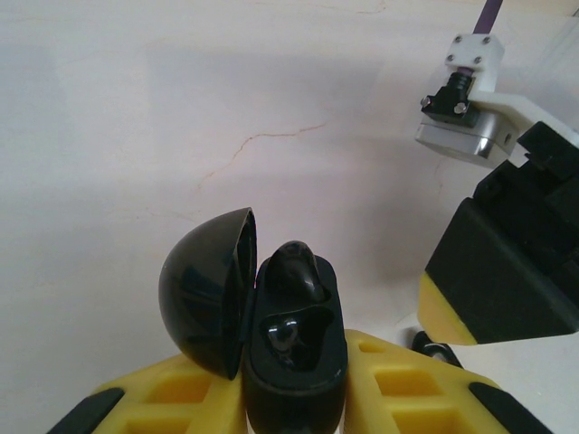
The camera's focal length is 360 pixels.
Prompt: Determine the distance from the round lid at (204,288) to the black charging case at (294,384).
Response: 0.9 in.

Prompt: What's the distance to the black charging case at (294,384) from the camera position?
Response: 2.4 in.

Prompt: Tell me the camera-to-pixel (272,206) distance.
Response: 9.4 in.

